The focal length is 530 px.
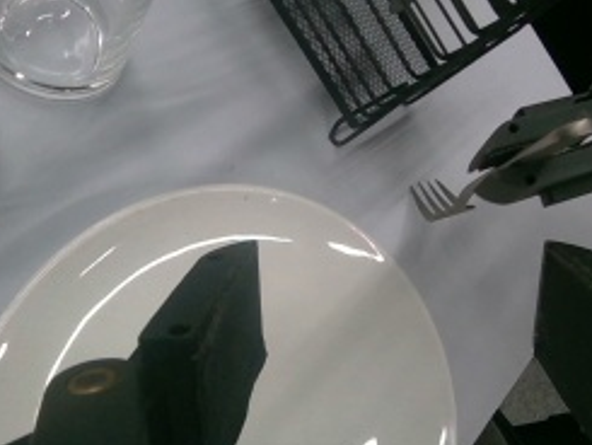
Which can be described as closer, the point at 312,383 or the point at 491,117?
the point at 312,383

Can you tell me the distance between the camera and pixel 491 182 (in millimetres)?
164

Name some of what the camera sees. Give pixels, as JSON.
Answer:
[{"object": "fork", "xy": [440, 199]}]

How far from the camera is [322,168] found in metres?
0.288

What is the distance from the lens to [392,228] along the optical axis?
30.1 centimetres

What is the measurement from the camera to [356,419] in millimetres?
248

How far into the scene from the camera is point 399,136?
12.64 inches

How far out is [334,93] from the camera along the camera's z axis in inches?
10.46

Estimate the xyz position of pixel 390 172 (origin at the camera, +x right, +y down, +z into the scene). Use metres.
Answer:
(0.057, -0.029, 0.309)

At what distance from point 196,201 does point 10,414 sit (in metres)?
0.100

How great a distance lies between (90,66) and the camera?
22.6cm

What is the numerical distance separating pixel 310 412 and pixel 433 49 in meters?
0.218

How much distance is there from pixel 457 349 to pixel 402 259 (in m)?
0.062

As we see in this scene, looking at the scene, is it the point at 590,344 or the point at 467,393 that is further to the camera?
the point at 467,393

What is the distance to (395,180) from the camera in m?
0.310

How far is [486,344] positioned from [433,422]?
0.079 meters

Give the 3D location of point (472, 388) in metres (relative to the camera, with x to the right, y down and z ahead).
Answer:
(0.103, 0.097, 0.293)

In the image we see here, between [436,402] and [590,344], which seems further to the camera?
[436,402]
